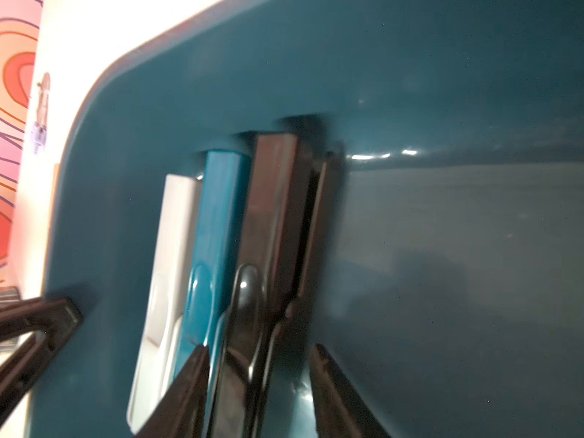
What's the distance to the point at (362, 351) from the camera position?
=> Maybe 11.2 cm.
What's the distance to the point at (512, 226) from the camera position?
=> Maybe 9.4 cm.
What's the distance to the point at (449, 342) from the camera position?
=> Maybe 10.1 cm.
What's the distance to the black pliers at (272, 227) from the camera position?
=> Maybe 9.8 cm.
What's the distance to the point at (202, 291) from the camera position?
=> Maybe 11.0 cm.
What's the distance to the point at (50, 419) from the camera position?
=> Maybe 11.0 cm.
